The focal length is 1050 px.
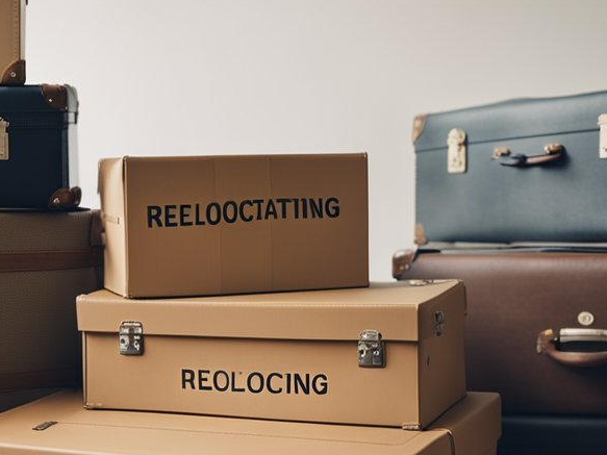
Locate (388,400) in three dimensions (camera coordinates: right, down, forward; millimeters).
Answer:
(146, 299, 1825)

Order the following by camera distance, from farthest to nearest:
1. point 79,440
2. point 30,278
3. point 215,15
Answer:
point 215,15 > point 30,278 > point 79,440

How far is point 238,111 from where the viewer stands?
10.5ft

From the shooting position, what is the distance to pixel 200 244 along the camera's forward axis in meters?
1.97

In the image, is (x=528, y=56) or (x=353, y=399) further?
(x=528, y=56)

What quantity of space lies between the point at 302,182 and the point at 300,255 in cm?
14

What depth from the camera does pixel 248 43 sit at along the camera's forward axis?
3202 millimetres

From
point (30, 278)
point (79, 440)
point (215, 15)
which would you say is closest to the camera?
point (79, 440)

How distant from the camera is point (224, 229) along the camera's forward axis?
1.98 metres

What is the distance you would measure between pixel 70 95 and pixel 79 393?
0.62 metres

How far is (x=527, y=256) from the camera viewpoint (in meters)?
2.38

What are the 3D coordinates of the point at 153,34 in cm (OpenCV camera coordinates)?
(-46, -59, 319)

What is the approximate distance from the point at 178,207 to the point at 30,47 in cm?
145

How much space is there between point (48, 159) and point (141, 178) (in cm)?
29

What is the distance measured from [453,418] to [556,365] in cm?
48

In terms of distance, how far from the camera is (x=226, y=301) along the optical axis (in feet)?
6.23

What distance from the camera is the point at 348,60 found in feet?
10.5

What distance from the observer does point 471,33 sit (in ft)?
10.6

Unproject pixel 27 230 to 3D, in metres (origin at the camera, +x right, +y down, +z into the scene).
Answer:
(-0.56, 0.01, 2.08)

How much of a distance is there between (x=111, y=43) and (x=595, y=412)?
1771 millimetres

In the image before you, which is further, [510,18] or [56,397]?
[510,18]

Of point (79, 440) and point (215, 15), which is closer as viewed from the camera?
point (79, 440)

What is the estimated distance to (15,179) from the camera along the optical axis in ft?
6.85
